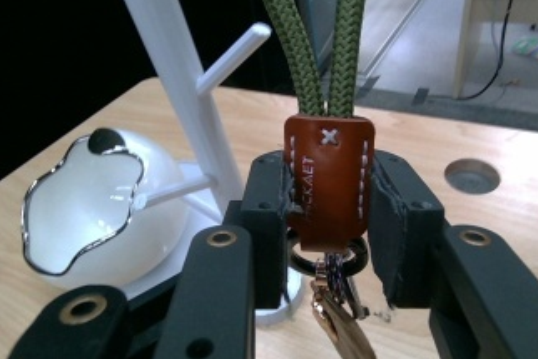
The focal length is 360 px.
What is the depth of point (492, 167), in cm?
35.6
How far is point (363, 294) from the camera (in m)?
0.280
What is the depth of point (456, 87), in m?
1.480
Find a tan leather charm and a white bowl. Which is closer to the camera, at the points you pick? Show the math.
Tan leather charm: pixel (328, 152), depth ≈ 8.8 cm
White bowl: pixel (87, 232), depth ≈ 33.8 cm
Depths: 8.8 < 33.8
Answer: tan leather charm
